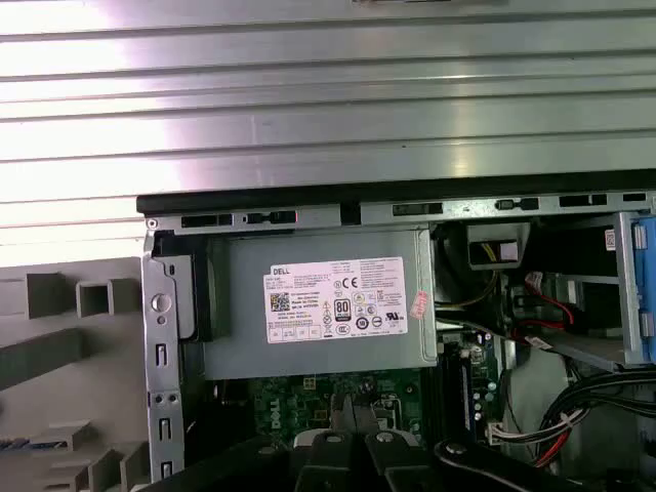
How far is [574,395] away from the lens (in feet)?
1.03

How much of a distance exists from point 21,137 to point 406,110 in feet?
1.20

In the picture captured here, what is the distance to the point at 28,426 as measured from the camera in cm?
36.4

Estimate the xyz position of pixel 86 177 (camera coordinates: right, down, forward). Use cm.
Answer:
(-22.5, -6.9, 37.8)

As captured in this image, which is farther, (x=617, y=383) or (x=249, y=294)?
(x=617, y=383)

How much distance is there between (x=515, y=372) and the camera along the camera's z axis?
0.38 m

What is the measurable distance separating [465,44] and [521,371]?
12.49 inches

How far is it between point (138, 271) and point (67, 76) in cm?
19.9

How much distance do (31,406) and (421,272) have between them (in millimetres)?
372

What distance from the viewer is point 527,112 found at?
38.9cm

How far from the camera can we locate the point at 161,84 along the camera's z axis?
15.05 inches

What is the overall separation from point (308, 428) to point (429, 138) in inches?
11.42

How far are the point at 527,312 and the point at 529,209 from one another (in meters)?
0.19

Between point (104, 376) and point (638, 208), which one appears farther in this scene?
point (104, 376)

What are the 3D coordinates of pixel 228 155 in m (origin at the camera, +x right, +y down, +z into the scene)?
(-0.092, -0.090, 0.381)

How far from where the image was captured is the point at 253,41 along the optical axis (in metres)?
0.39

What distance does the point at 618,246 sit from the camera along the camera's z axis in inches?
8.92

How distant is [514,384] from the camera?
0.38 meters

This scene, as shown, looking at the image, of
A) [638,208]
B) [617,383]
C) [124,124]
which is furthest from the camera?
[124,124]

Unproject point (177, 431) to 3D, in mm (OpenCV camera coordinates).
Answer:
(-76, 92, 207)

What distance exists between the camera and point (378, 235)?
0.734 feet

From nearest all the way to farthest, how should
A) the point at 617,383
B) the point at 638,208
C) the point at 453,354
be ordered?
the point at 638,208 < the point at 617,383 < the point at 453,354

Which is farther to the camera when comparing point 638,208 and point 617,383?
point 617,383
